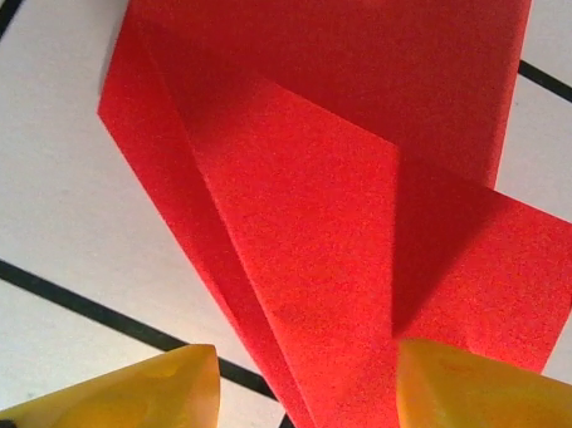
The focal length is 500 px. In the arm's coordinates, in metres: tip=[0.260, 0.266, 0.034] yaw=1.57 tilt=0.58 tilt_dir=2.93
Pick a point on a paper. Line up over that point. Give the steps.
Paper: at (371, 68)
Going straight down, the gripper lands at: (291, 343)
Offset right in the picture ≈ 0.020 m
Offset up in the picture ≈ 0.065 m
Picture right, in the arm's axes = (cos(yaw), sin(yaw)) = (cos(1.57), sin(1.57)) = (0.001, 1.000)
Picture up, in the arm's axes = (-sin(yaw), cos(yaw)) = (-1.000, 0.001)
Move = offset right × picture right + offset up × picture up = 0.020 × (0.001, 1.000) + 0.065 × (-1.000, 0.001) = (-0.065, 0.020) m
Goal = tip + move = (0.260, 0.266) + (-0.065, 0.020) = (0.195, 0.286) m
Distance to move = √((-0.065)² + 0.020²) = 0.068 m
Lined up before moving (within 0.02 m)? 0.068 ≥ 0.02, so no
